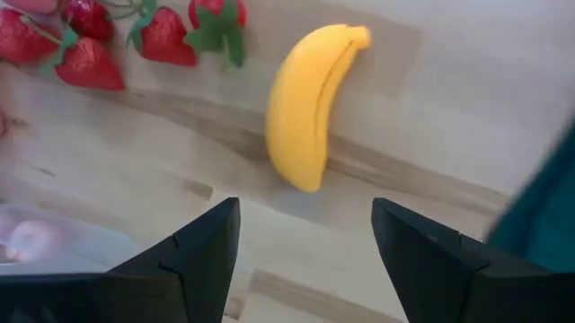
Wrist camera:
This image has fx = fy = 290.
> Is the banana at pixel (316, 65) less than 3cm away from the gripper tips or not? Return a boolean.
false
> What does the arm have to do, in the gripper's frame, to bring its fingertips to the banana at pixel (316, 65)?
right 0.5cm / up 4.8cm / forward 6.3cm
